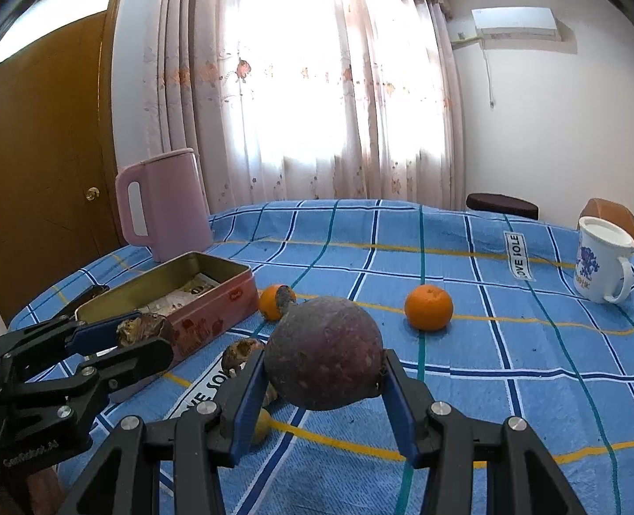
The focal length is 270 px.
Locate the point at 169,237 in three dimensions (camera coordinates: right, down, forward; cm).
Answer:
(-29.0, -4.5, 47.6)

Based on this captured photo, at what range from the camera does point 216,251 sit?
494 millimetres

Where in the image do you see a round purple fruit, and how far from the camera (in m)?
(325, 359), 0.089 m

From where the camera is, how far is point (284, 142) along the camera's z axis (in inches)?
49.49

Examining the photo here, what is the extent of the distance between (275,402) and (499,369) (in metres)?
0.177

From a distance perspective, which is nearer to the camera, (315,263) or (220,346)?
(220,346)

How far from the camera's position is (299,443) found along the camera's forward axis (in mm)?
137

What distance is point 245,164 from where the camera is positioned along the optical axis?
1.140 metres

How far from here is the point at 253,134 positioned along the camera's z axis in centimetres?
110.4

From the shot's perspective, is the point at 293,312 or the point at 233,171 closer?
the point at 293,312

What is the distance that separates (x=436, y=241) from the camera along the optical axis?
0.387m

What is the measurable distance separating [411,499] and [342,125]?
154.9 centimetres

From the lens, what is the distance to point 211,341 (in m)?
0.246

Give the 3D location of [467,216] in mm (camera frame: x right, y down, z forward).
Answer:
(242, -72, 386)

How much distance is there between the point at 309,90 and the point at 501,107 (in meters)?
1.800

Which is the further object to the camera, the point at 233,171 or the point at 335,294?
the point at 233,171

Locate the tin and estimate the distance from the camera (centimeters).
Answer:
(213,313), 24.6 centimeters

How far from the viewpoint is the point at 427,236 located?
0.397m

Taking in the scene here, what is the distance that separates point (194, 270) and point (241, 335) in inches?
6.92
